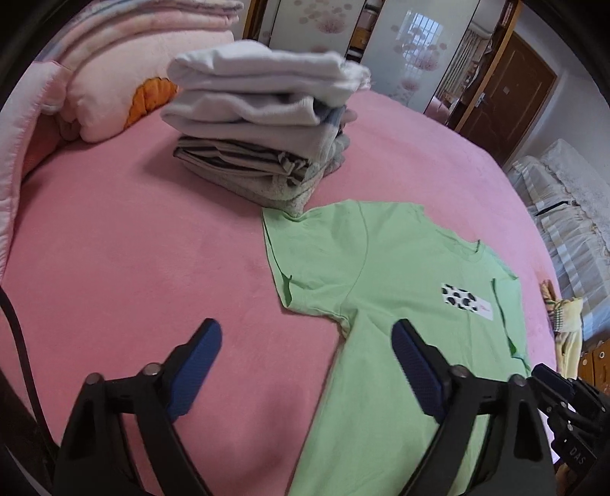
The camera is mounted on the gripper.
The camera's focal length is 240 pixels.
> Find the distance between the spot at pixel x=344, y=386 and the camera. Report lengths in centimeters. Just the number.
19.9
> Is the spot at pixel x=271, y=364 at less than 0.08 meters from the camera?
no
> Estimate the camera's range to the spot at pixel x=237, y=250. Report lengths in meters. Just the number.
0.269
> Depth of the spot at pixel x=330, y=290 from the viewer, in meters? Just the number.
0.264
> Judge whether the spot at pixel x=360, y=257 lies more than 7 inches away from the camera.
yes
